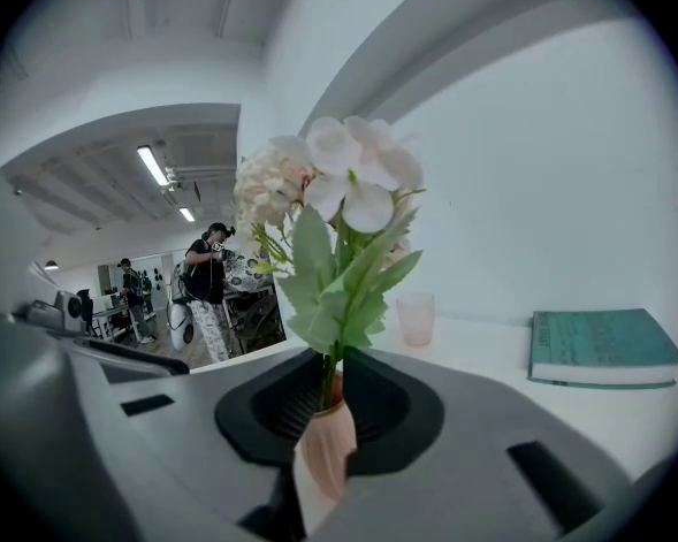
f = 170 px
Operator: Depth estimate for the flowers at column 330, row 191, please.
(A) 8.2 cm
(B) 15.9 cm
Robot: (A)
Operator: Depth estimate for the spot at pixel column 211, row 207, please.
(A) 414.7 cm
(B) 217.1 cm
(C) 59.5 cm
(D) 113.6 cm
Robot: (A)
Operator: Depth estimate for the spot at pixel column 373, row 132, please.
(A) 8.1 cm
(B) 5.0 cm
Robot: (A)
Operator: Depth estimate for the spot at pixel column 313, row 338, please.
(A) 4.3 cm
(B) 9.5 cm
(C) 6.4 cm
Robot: (B)
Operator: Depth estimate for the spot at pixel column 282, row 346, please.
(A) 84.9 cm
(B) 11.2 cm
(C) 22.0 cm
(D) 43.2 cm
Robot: (D)
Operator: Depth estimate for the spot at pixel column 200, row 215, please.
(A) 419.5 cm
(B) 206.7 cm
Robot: (A)
